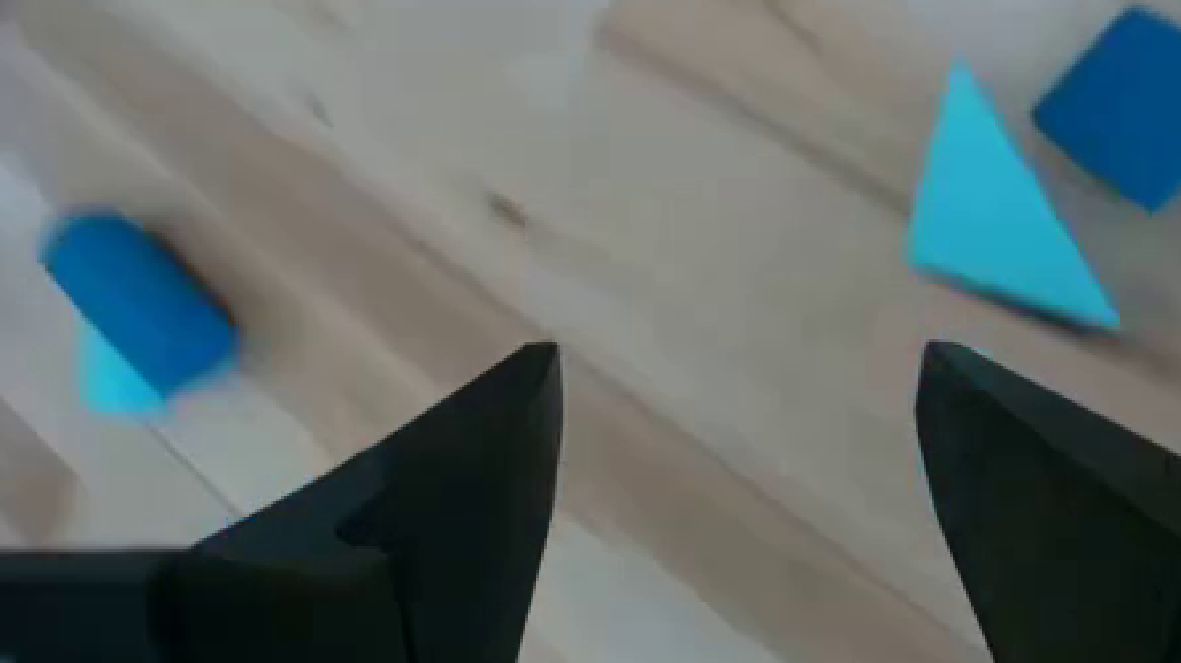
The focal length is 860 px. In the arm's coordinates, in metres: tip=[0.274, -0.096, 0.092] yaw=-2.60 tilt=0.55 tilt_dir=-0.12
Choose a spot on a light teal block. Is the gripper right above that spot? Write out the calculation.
Light teal block: at (985, 234)
Going straight down, the gripper lands at: (903, 303)
Gap right in the picture ≈ 0.021 m
Gap up in the picture ≈ 0.017 m
Picture right, in the arm's axes = (cos(yaw), sin(yaw)) = (cos(-2.60), sin(-2.60)) = (-0.857, -0.516)
Picture up, in the arm's axes = (-sin(yaw), cos(yaw)) = (0.516, -0.857)
Move = gap right × picture right + gap up × picture up = 0.021 × (-0.857, -0.516) + 0.017 × (0.516, -0.857) = (-0.009, -0.025) m
Goal = tip + move = (0.274, -0.096) + (-0.009, -0.025) = (0.265, -0.121) m
Length of the move = √((-0.009)² + (-0.025)²) = 0.027 m
Lined up (within 0.02 m)? 0.027 ≥ 0.02, so no
